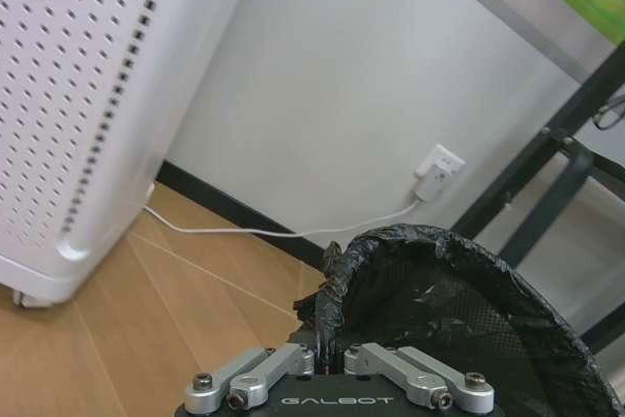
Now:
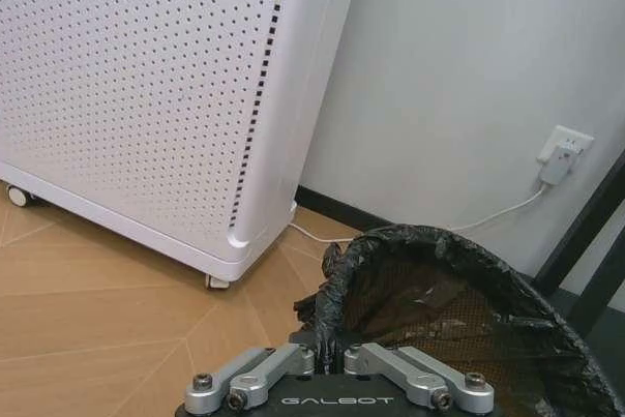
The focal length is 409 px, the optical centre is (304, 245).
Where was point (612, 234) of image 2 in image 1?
hidden
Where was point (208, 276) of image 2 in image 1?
[19, 293]
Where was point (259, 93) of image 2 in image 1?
[132, 49]
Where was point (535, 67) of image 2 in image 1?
[431, 81]
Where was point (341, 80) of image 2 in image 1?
[226, 38]
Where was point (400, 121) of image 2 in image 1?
[288, 105]
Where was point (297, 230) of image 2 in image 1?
[152, 215]
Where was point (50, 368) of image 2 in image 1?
out of view
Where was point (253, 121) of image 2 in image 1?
[117, 90]
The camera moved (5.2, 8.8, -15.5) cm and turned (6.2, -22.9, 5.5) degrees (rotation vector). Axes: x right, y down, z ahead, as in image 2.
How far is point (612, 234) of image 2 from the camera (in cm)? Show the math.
In image 1: hidden, so can't triangulate
Depth: about 96.2 cm
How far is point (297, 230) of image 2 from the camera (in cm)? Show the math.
In image 1: (152, 215)
Lens distortion: small
Corrected for the turn = (152, 215) rotated by (-6.2, 22.9, -5.5) degrees = (322, 266)
Disparity in y = 266 - 230 = 36 px
Pixels from centre = 266 - 245 = 21 px
Depth = (focal length * move down - pixels from centre * move ahead) / disparity = (409 * 8.8 - 21 * (-15.5)) / 36 = (3599.2 - (-325.5)) / 36 = 3924.7 / 36 = 109.0 cm
